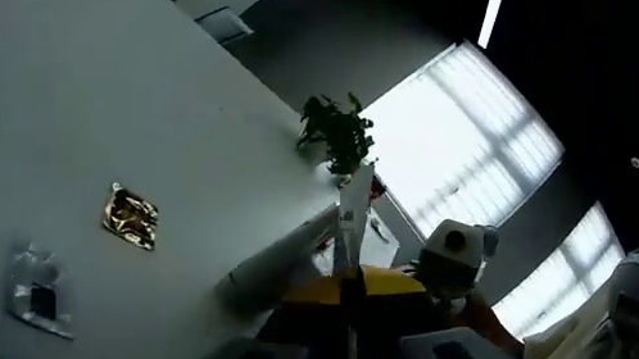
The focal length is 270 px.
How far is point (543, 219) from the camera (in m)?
2.05
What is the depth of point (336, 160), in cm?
117.9
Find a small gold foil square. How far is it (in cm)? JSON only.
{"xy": [130, 216], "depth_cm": 20.0}
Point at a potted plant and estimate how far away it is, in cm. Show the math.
Location: (330, 126)
Endpoints: (304, 106), (367, 152)
Apparent size = sqrt((367 - 304)**2 + (152 - 106)**2) = 78 px
True size ~ 34.3 cm
Depth = focal length * true size / apparent size = 270 * 34.3 / 78 = 118.7 cm
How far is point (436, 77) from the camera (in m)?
2.72
